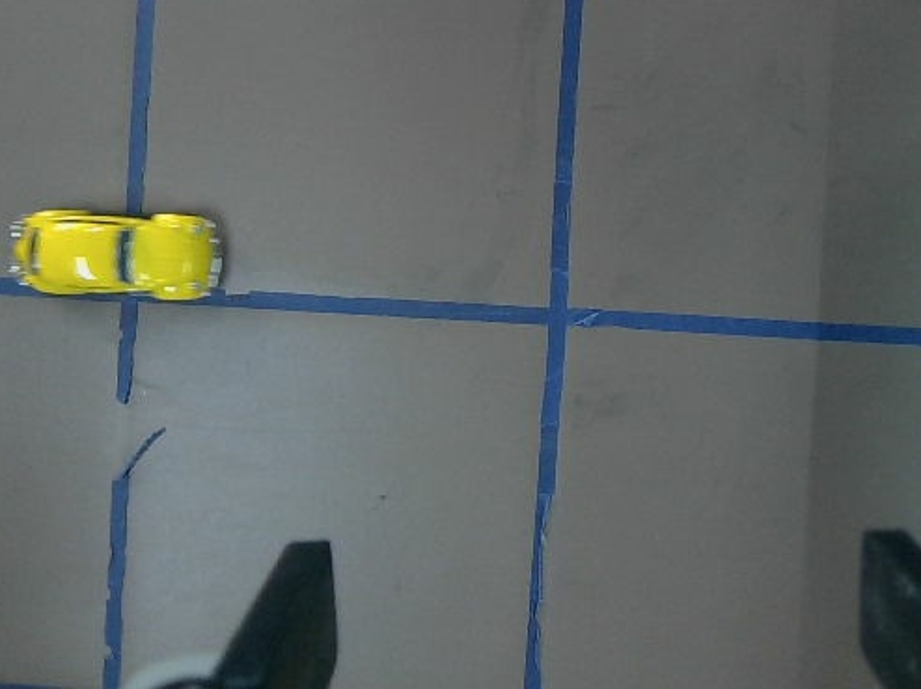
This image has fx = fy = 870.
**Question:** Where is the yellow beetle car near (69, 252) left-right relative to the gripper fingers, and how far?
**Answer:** 10in left

